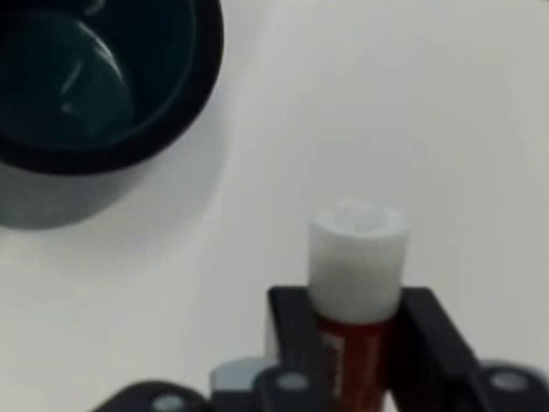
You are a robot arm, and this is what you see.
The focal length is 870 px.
pixel (90, 249) z-depth = 32.8 cm
est. distance the marker seen at (358, 367) to pixel (534, 159) = 27.5 cm
additional distance pixel (93, 252) beyond the marker seen at (358, 367) = 16.6 cm
pixel (534, 159) camera range = 41.2 cm
pixel (546, 163) camera distance = 41.4 cm
